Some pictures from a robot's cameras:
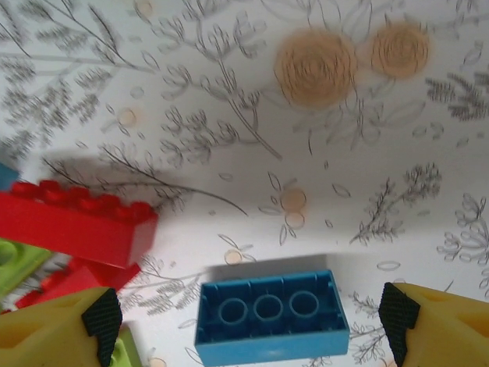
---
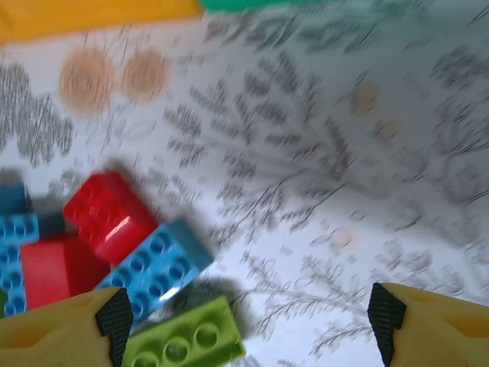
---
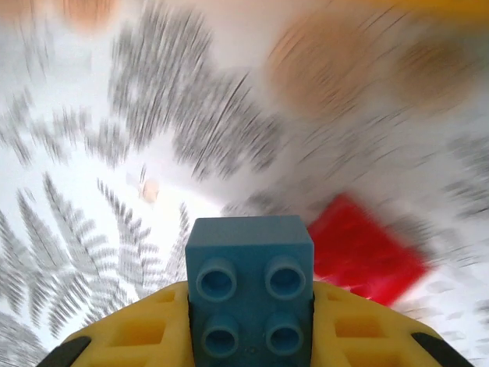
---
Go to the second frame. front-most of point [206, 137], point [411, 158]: point [411, 158]
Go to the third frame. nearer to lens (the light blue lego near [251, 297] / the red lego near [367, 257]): the light blue lego
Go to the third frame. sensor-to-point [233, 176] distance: 14 cm
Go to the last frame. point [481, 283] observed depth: 12 cm
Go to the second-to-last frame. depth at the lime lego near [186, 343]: 15 cm
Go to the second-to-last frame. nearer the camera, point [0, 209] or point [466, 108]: point [466, 108]
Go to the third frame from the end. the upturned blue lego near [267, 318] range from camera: 14 cm
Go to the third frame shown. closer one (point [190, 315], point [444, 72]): point [190, 315]
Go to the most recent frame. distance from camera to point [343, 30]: 12 cm
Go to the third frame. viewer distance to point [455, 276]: 13 cm
